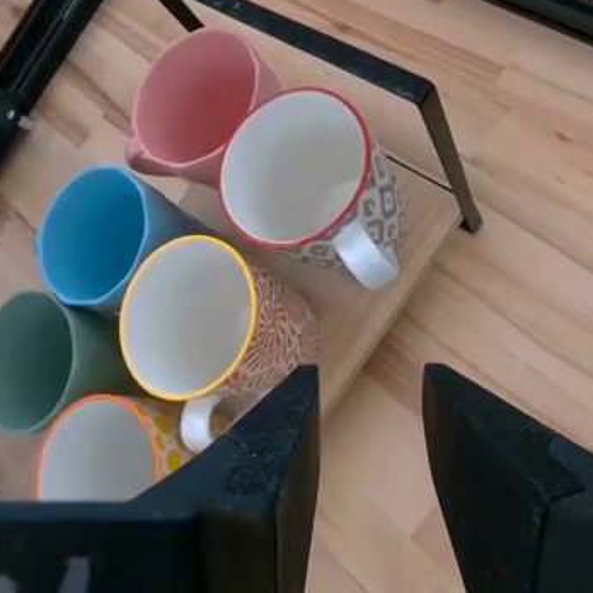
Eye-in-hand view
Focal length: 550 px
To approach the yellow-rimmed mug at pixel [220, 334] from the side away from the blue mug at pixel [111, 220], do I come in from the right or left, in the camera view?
right
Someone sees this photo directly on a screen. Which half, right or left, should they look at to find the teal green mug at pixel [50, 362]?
left
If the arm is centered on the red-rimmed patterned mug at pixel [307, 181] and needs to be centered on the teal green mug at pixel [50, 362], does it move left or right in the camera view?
left
